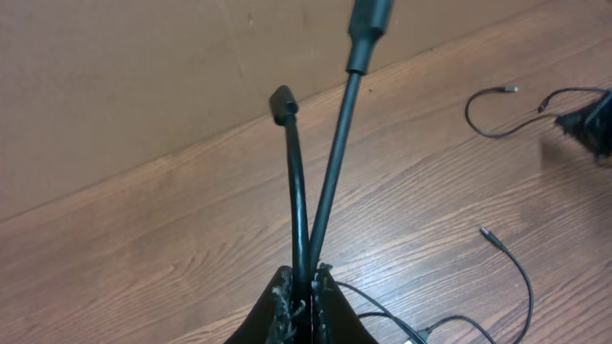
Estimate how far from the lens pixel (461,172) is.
about 58.6 centimetres
